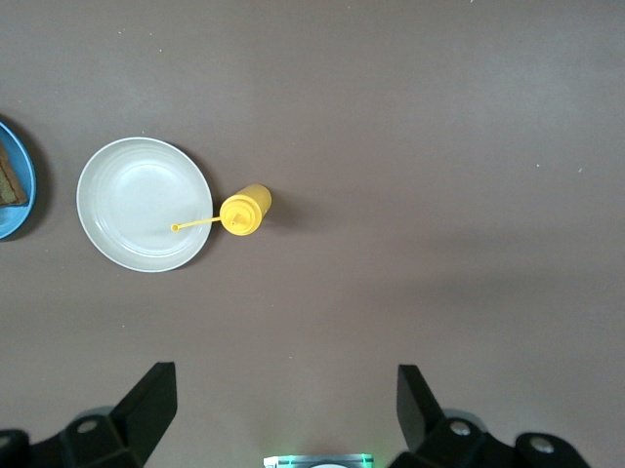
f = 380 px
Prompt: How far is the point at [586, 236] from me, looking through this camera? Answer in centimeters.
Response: I'd estimate 57.6 cm.

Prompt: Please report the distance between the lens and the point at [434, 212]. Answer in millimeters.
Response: Estimated at 568 mm.

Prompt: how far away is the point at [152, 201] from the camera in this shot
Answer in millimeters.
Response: Estimated at 563 mm.

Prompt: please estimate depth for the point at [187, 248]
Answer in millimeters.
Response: 567 mm, roughly.

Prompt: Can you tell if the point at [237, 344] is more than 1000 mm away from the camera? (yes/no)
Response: no

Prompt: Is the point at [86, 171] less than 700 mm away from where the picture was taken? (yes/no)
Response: yes

